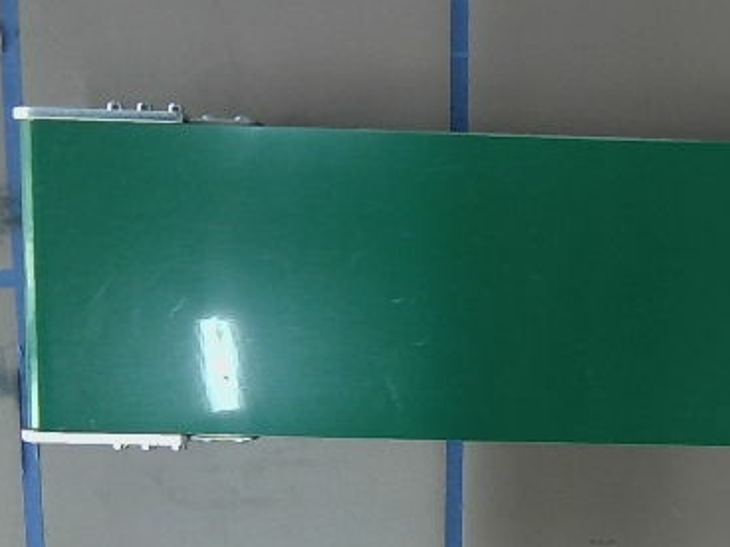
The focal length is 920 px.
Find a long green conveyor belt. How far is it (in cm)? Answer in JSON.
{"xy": [235, 280], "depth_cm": 44.3}
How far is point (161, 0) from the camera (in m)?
0.492
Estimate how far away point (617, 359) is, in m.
0.453
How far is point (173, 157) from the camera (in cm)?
43.5
